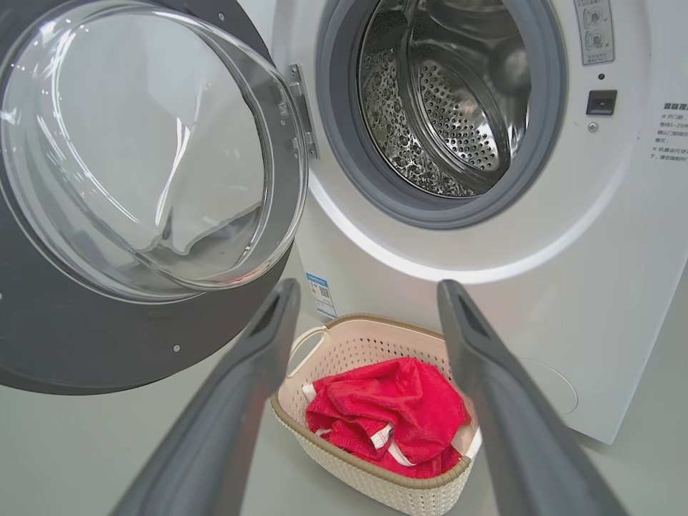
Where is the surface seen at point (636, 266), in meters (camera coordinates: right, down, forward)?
(0.256, 0.008, 0.299)

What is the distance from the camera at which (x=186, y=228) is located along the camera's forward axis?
32.1 centimetres

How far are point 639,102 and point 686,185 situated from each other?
0.071 metres

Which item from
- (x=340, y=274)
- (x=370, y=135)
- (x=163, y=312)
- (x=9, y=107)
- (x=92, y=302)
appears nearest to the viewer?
(x=9, y=107)

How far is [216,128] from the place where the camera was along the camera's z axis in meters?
0.338

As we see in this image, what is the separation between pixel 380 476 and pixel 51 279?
13.02 inches

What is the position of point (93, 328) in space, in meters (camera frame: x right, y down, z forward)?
(-0.202, 0.057, 0.281)

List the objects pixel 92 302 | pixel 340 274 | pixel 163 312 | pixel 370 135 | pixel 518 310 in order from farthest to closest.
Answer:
pixel 340 274 → pixel 370 135 → pixel 518 310 → pixel 163 312 → pixel 92 302

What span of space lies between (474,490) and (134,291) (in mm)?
441

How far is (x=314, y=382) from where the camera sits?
50.7cm

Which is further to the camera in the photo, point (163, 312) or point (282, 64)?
point (282, 64)

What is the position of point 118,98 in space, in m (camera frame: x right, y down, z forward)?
(-0.172, -0.121, 0.264)

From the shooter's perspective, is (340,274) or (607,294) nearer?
(607,294)

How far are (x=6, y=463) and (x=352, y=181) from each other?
74.9 cm

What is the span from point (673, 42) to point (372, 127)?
1.146 feet

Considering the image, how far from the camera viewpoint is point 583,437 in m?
0.449

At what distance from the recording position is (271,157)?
41.0cm

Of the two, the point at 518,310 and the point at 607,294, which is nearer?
the point at 607,294

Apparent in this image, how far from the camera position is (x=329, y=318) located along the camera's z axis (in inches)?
29.85

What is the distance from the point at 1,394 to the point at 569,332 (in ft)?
3.429

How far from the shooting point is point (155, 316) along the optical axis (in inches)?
12.90

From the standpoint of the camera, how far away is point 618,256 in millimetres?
304

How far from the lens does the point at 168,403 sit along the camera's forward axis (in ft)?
2.069
